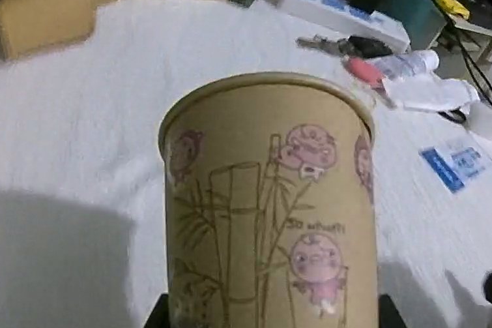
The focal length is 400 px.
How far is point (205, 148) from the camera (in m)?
0.099
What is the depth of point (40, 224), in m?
0.200
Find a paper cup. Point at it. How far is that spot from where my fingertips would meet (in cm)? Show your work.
Where the fingertips would meet: pixel (272, 302), depth ≈ 13.1 cm
Paper cup: pixel (271, 238), depth ≈ 8.8 cm
Ahead = object depth - fingertip depth = 8.8 - 13.1 = -4.3 cm
Right of the fingertips ≈ 0.0 cm
Down from the fingertips ≈ -2.6 cm
Straight-line distance = sqrt(ahead^2 + right^2 + down^2) = sqrt((-4.3)^2 + 0.0^2 + (-2.6)^2) = 5.0 cm
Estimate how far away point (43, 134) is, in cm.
23.7
